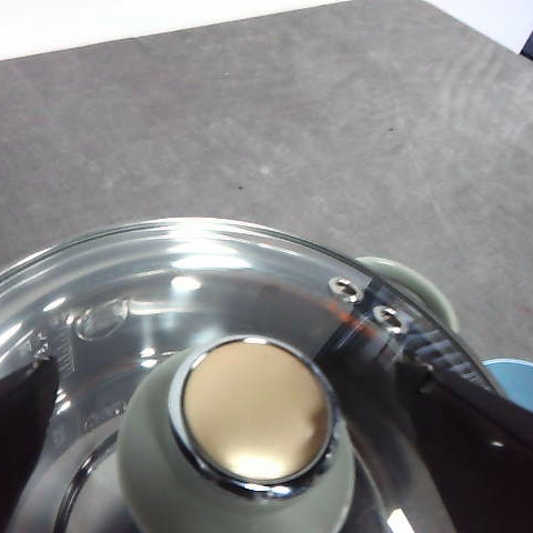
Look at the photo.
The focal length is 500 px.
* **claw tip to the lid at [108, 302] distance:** 11 cm.
